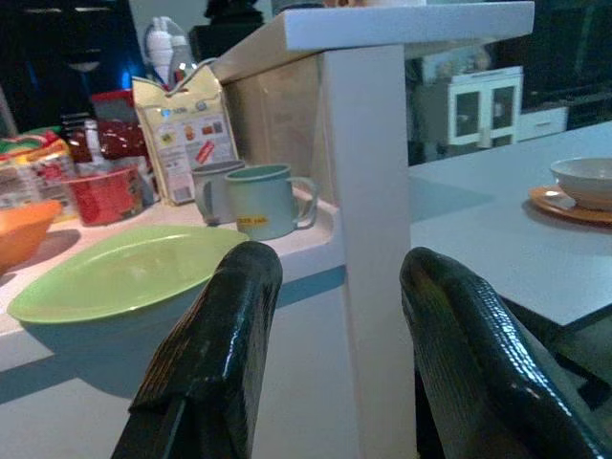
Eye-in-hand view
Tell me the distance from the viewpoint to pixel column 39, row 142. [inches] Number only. 25
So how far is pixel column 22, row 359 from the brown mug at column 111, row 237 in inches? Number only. No brown mug in view
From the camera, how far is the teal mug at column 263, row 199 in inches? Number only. 17
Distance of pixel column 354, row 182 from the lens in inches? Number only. 16
